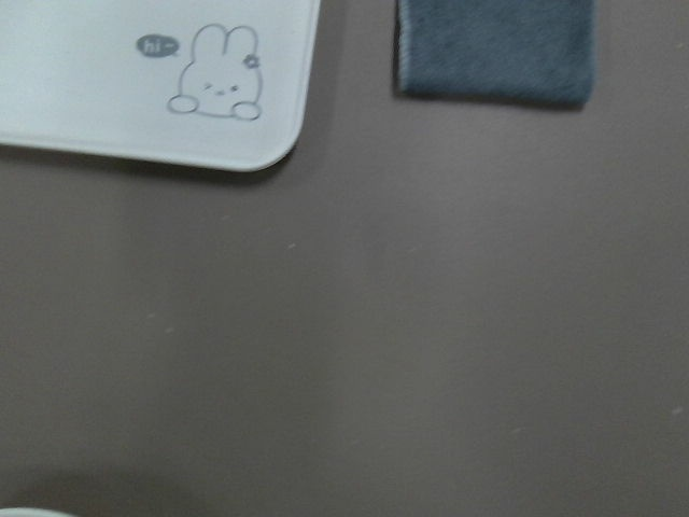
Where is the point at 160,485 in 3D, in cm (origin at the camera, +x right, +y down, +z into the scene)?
(-10.9, 13.5, 29.3)

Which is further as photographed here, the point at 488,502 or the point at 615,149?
the point at 615,149

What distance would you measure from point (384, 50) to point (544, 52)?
10.1 cm

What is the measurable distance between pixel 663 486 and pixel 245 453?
245mm

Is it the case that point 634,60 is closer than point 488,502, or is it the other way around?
point 488,502

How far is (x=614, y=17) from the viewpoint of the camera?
1.066ft

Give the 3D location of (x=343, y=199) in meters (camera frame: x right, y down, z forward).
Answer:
(-0.001, -0.036, 0.313)

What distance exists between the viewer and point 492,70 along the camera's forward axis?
0.316m

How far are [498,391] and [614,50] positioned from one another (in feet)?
0.759

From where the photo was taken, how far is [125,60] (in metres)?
0.323

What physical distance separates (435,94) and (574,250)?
132 mm

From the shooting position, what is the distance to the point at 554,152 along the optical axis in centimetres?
31.5

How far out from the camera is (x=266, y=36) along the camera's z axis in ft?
1.057

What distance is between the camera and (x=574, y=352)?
11.83 inches

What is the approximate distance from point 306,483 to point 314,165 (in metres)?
0.193

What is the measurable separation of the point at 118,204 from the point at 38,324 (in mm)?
88

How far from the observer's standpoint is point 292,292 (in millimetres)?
306

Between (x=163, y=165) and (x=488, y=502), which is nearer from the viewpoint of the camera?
(x=488, y=502)

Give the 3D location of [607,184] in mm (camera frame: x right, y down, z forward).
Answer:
(164, -45, 312)

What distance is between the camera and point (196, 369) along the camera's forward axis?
301mm

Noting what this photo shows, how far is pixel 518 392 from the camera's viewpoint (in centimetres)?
29.8
